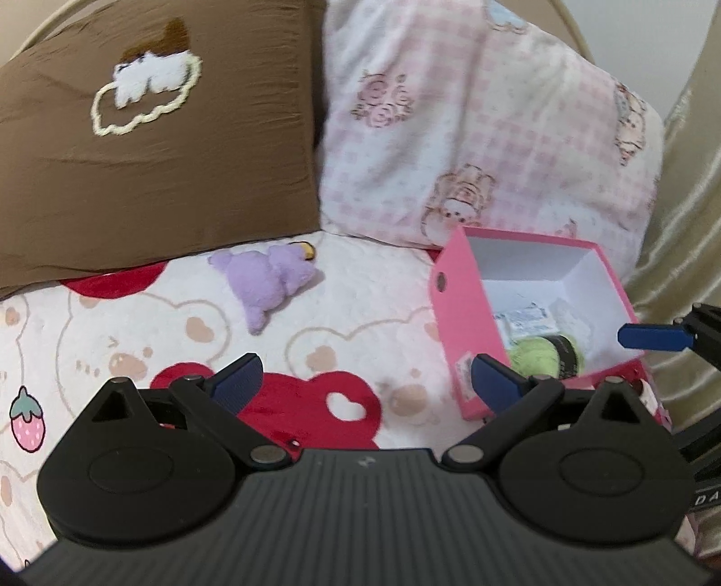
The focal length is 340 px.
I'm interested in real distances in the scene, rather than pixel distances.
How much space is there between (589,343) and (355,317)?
0.387 m

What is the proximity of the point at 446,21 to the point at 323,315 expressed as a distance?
1.270ft

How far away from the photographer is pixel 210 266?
15.57 inches

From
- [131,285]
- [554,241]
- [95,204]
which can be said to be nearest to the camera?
[95,204]

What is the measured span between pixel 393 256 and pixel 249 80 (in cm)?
30.5

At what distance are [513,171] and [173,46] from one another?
47.0cm

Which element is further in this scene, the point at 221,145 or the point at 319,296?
the point at 319,296

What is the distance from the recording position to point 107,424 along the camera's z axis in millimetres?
57

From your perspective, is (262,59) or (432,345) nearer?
(262,59)

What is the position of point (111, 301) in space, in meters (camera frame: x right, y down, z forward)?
(-0.314, 0.028, 0.331)

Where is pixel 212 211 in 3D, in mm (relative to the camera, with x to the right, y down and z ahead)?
(-183, -82, 372)

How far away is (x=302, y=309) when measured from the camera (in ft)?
1.308

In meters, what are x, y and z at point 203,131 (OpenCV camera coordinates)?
(-0.177, -0.162, 0.314)

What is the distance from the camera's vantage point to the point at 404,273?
471 mm

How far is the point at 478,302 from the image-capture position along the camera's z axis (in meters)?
0.344

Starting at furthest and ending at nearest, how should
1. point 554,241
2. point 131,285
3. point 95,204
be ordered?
1. point 554,241
2. point 131,285
3. point 95,204

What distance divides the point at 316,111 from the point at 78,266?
37.8 centimetres

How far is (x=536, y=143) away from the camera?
16.15 inches

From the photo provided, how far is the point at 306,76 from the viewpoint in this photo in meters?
0.343

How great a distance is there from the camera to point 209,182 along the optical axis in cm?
34.8

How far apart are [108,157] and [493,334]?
1.521 ft

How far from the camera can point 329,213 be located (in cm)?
45.4
